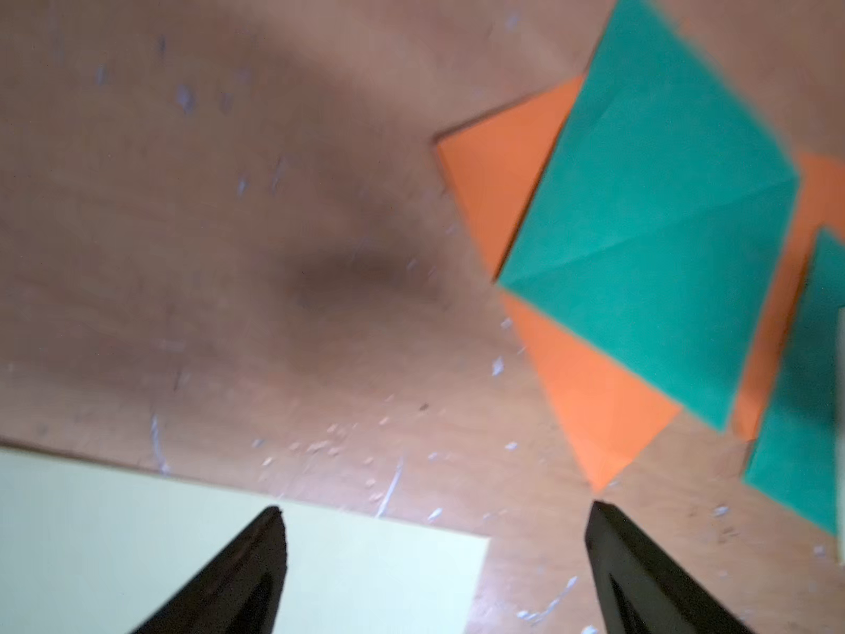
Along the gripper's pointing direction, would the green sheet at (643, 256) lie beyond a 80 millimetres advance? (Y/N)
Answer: Y.
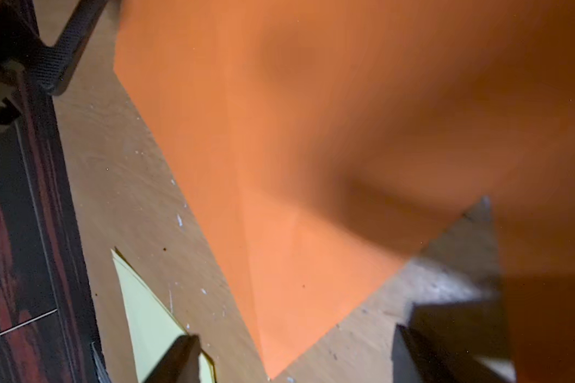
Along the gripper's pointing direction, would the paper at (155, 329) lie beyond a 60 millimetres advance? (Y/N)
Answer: Y.
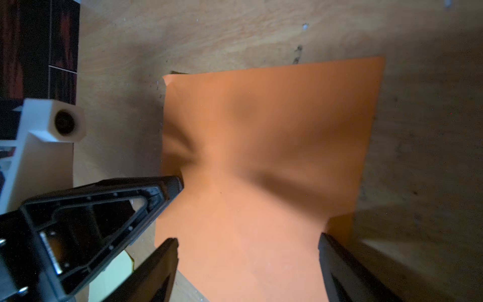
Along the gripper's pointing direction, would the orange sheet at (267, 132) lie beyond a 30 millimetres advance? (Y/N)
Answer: Y.
